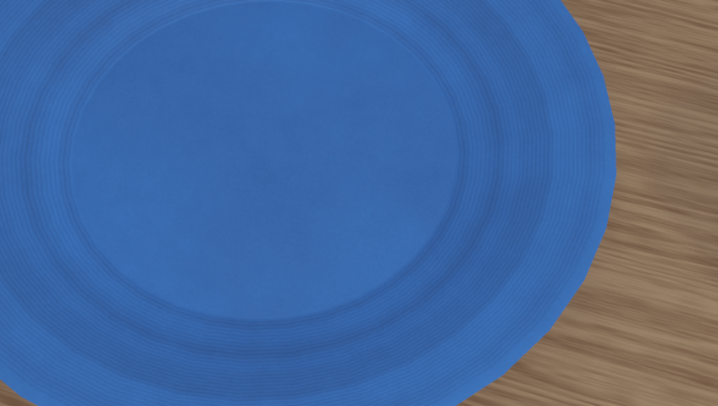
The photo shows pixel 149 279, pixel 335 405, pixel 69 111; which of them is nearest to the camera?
pixel 335 405

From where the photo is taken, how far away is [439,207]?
10.66 inches

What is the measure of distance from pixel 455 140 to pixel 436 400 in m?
0.088

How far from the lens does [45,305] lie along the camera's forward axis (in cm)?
24.2

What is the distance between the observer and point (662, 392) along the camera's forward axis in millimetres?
249

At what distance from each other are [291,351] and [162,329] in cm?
3.4

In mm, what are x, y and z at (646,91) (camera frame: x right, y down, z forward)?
(91, -35, 300)

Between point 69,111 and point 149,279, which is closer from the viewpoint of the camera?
point 149,279

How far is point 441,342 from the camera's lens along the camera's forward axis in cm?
23.8

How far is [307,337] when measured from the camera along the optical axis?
0.806 ft

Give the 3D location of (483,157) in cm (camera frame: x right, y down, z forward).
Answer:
(3.6, -1.3, 27.6)

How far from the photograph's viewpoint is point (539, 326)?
23.4cm

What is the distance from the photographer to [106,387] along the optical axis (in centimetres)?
22.7

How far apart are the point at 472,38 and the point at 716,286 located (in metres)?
0.103

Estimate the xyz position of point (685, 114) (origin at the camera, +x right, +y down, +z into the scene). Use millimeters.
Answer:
(102, -28, 296)

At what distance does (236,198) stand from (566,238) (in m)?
0.092

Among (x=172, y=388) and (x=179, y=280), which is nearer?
(x=172, y=388)

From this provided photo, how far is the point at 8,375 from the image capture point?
223 mm

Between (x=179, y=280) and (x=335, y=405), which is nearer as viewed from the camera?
(x=335, y=405)

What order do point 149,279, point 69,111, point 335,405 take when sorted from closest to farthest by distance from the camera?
point 335,405 < point 149,279 < point 69,111

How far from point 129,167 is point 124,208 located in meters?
0.014

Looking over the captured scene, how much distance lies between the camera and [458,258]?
0.845 feet
